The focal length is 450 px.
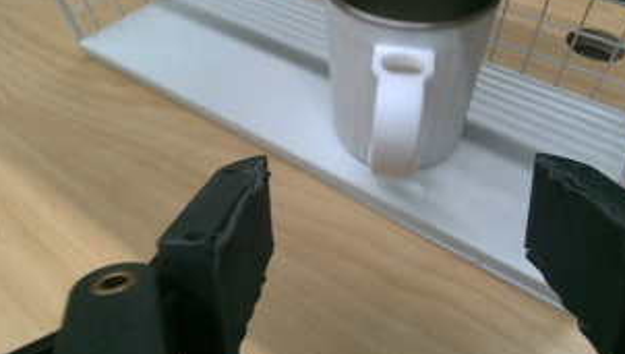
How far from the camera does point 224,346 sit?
72 millimetres

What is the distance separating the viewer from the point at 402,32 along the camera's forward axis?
0.189 metres

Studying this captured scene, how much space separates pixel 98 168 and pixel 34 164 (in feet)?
0.140

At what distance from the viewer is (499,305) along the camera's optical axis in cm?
22.4

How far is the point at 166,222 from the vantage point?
0.888 ft

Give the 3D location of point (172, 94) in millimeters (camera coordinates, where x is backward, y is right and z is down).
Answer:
(-324, -96, -58)

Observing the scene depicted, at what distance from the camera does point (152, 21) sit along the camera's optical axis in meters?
0.379

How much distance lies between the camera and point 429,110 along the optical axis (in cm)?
22.4

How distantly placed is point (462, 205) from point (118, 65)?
0.879ft

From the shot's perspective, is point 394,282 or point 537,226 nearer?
point 537,226

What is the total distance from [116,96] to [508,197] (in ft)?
0.924

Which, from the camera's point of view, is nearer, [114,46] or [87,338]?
[87,338]

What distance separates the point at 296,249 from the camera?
25.3cm

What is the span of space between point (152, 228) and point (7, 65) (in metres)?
0.219

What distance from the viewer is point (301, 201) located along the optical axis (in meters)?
0.273

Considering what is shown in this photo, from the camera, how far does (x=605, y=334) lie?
7.2cm

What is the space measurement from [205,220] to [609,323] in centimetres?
6.8

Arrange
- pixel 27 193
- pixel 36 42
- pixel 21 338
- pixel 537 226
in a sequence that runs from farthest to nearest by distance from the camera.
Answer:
pixel 36 42 → pixel 27 193 → pixel 21 338 → pixel 537 226

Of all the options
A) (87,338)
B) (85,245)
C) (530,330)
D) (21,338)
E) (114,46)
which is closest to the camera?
(87,338)

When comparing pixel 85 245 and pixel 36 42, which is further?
pixel 36 42

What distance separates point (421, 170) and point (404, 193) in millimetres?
20

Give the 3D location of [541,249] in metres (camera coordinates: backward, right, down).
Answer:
(-0.091, 0.048, 0.015)

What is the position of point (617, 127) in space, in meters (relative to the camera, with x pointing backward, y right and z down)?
(-0.271, 0.199, -0.032)
